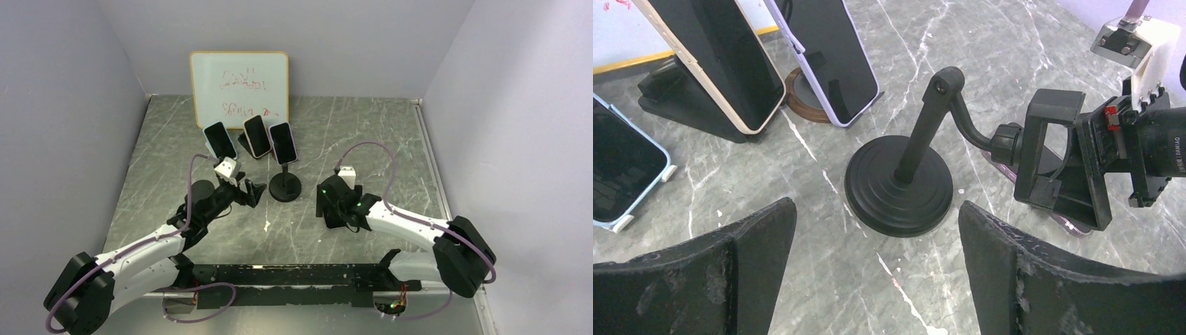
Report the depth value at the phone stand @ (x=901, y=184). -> It's roughly 302 millimeters from the lens.
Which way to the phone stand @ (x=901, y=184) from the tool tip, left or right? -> Right, I think.
